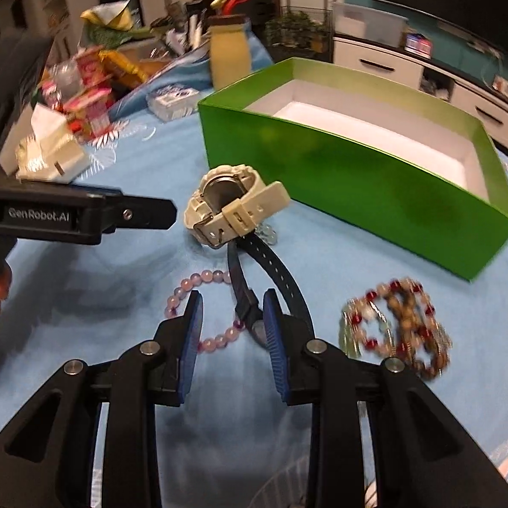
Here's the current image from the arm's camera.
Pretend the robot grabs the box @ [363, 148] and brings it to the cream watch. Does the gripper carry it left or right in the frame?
left
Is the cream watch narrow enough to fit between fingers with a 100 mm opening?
yes
